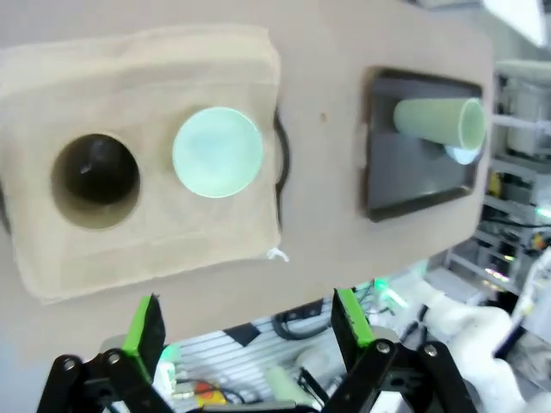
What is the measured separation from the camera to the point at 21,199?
32.7cm

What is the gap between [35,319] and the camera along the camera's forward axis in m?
0.388

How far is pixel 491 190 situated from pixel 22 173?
2.655 m

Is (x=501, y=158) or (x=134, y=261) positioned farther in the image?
(x=501, y=158)

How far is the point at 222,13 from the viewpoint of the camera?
0.369 metres

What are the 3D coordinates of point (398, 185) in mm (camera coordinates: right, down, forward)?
(263, -57, 599)

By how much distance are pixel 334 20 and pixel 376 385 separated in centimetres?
51.4

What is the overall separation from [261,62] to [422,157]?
1.337 ft

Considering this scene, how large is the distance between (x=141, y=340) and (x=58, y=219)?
0.353 meters

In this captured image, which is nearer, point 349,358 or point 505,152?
point 349,358

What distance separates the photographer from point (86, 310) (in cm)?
42.3

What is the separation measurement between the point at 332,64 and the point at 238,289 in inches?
16.09

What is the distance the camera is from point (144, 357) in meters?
0.102

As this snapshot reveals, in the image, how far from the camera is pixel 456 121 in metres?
0.396

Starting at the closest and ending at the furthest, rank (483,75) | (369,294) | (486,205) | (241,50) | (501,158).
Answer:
(241,50) → (483,75) → (369,294) → (486,205) → (501,158)

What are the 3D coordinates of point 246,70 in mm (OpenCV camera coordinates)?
(-30, -193, 393)

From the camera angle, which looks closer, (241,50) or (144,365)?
(144,365)

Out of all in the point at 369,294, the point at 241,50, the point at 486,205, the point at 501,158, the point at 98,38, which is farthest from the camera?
the point at 501,158

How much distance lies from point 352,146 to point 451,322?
575 millimetres

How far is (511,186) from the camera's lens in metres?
2.032

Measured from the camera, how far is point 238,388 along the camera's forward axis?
2.666ft

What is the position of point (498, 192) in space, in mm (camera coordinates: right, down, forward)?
(1820, -167, 2018)

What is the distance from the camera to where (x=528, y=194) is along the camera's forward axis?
1.948 metres
